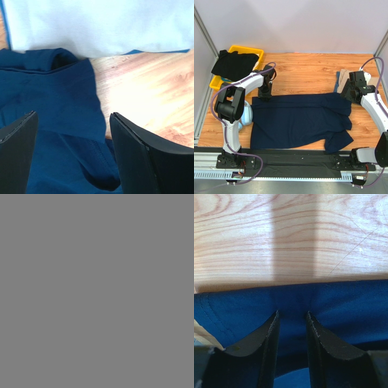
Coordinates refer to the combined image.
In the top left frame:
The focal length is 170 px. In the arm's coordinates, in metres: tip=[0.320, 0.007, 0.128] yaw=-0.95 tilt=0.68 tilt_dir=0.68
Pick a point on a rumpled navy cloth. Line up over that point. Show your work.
Rumpled navy cloth: pixel (36, 89)
Where the gripper would land: (77, 94)
Offset right in the picture ≈ -0.058 m
Offset up in the picture ≈ 0.007 m
Picture right, in the arm's axes = (cos(yaw), sin(yaw)) = (cos(-0.95), sin(-0.95)) = (0.582, -0.813)
Picture up, in the arm's axes = (-sin(yaw), cos(yaw)) = (0.813, 0.582)
Move = offset right × picture right + offset up × picture up = -0.058 × (0.582, -0.813) + 0.007 × (0.813, 0.582) = (-0.028, 0.051) m
New position = tip + move = (0.320, 0.007) + (-0.028, 0.051) = (0.292, 0.058) m
Distance to move = √((-0.028)² + 0.051²) = 0.058 m
Lined up before the move (within 0.02 m)? 0.058 ≥ 0.02, so no
